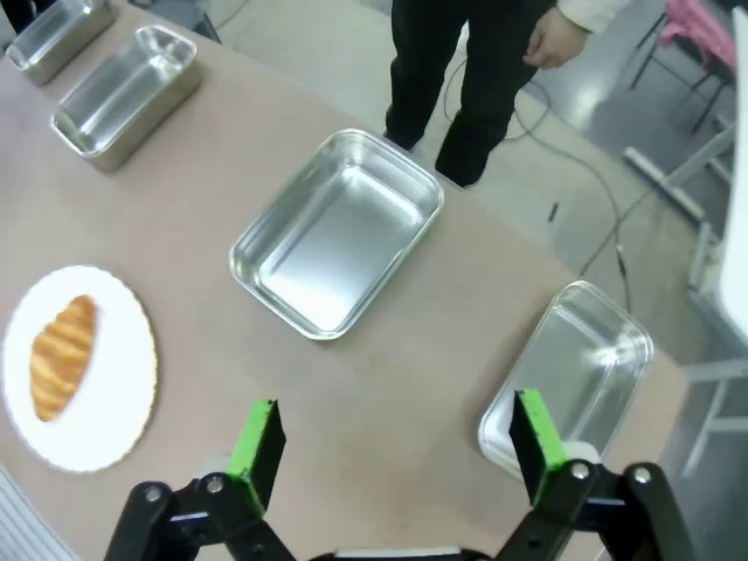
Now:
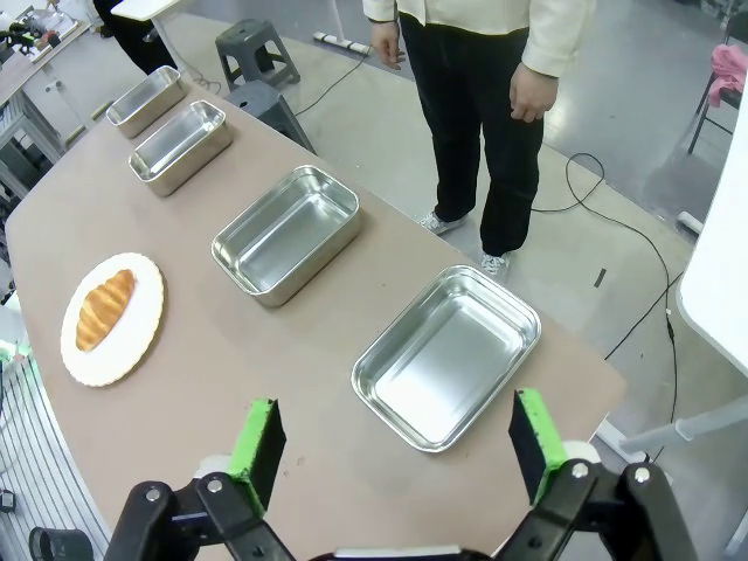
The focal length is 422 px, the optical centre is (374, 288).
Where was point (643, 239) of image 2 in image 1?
[592, 172]
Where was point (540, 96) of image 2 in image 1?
[570, 48]
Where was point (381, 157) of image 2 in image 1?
[312, 78]
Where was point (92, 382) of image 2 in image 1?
[79, 468]
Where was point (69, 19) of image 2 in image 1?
out of view
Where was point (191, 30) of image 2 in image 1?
out of view
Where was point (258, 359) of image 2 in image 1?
[324, 412]
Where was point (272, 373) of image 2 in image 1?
[348, 428]
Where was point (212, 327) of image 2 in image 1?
[240, 373]
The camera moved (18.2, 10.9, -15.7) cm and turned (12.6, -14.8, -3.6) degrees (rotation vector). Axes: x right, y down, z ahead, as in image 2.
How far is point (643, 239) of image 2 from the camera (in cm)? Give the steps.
Match in image 1: (592, 172)
Lens distortion: too large to triangulate
Depth by eye ~ 143.6 cm
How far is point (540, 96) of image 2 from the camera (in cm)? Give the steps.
Match in image 1: (570, 48)
Lens distortion: too large to triangulate
Depth by eye ~ 69.4 cm
